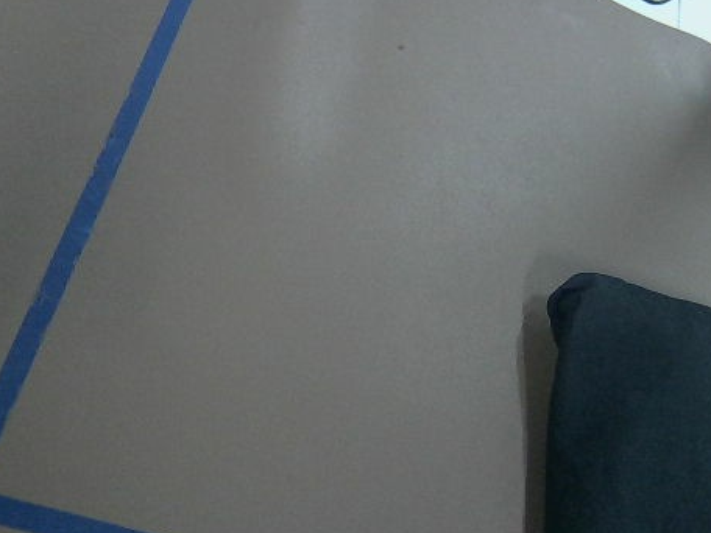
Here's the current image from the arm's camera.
[request] By how much does the camera's distance to the surface at column 309, row 127 exceed its distance to the surface at column 360, row 532, in cm?
[reply] Around 5.4 centimetres
[request] By how much does the camera's distance to the surface at column 611, row 501 exceed its distance to the surface at column 139, row 360, in cm?
[reply] Around 4.7 centimetres
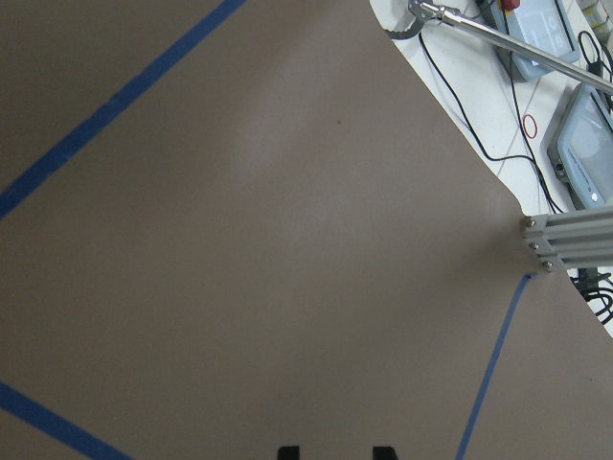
[request] By how much does the camera's distance to the surface at column 236, row 114 exceed its distance to the surface at column 79, row 30, in cm?
[reply] Around 5.2 centimetres
[request] By how much does the camera's distance to the surface at column 582, row 178 exceed its distance to the surface at column 197, row 231, in cm?
[reply] Around 47.6 centimetres
